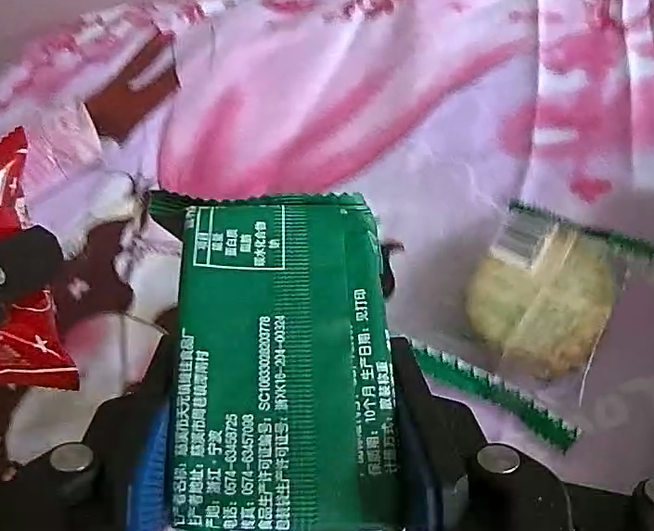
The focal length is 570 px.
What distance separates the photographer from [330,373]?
10.1cm

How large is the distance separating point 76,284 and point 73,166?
0.068 m

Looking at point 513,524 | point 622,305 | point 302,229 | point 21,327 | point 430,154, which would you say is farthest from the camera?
point 430,154

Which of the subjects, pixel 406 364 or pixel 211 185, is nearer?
pixel 406 364

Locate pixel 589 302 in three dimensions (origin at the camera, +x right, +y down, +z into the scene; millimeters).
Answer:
(82, 13, 164)

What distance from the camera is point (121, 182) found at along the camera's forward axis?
0.281m

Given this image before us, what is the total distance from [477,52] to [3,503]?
274mm

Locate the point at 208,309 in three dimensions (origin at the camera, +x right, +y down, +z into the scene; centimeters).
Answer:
(-2.2, 0.8, 10.5)

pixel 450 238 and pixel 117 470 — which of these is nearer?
pixel 117 470

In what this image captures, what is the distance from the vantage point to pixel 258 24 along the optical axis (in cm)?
33.5

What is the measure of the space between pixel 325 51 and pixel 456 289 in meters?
0.169

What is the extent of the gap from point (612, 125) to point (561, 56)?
0.175ft

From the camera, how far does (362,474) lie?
0.092m

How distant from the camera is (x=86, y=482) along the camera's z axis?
0.073 meters

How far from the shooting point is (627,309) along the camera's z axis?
17.5 centimetres

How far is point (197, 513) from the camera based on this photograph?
8.7 centimetres

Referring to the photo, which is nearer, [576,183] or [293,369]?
[293,369]

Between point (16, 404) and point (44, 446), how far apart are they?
0.098ft

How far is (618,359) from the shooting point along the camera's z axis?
0.168 metres

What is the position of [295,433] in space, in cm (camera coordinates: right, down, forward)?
(-0.5, 2.9, 9.5)

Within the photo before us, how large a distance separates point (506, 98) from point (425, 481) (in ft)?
0.681

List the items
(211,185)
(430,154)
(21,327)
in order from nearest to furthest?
(21,327) → (430,154) → (211,185)

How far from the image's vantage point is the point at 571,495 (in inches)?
3.00
